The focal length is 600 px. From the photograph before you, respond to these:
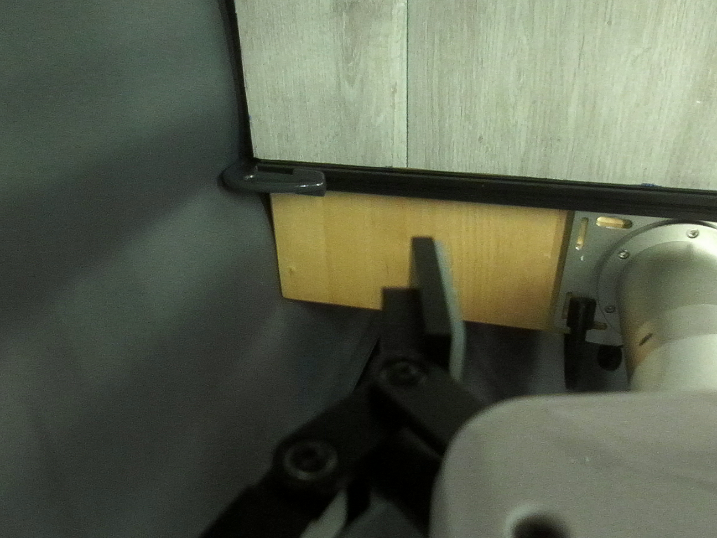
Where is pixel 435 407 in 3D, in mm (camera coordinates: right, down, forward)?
(13, 23, 98)

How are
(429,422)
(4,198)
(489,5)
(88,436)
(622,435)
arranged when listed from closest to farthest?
(622,435)
(429,422)
(4,198)
(88,436)
(489,5)

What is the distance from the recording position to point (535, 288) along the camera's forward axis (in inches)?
21.63

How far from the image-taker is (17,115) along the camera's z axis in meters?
0.354

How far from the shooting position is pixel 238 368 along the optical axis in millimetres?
570

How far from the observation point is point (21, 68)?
35.5 cm

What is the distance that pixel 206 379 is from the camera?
0.525m

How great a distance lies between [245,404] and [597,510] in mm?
543

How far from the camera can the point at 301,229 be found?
596 mm

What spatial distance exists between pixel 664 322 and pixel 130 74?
0.410 meters

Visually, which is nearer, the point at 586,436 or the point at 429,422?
the point at 586,436

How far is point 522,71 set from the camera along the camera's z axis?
47.1cm

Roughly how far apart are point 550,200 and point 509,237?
54 millimetres

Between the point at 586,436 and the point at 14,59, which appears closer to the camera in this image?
the point at 586,436

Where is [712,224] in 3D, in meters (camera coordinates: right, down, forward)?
(0.287, -0.036, 0.476)

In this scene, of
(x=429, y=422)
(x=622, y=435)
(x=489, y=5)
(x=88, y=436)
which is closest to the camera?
(x=622, y=435)

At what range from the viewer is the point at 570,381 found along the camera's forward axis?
0.577 m

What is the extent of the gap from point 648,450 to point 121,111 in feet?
1.413

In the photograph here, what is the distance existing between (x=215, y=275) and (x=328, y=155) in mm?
151

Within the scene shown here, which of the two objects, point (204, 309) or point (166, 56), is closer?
point (166, 56)

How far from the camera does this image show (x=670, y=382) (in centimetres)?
36.0

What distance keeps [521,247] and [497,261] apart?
0.027 meters

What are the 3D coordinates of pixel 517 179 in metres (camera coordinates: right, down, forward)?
(0.136, -0.077, 0.509)
